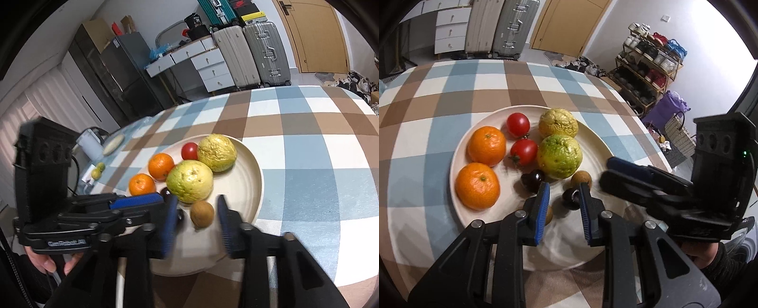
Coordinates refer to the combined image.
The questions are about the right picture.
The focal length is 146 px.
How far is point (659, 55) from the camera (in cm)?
101.6
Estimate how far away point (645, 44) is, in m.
1.04
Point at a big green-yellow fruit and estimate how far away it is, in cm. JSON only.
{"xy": [559, 156], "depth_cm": 13.6}
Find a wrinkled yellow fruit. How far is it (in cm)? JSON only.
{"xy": [558, 123], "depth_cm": 16.9}
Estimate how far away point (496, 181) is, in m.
0.11
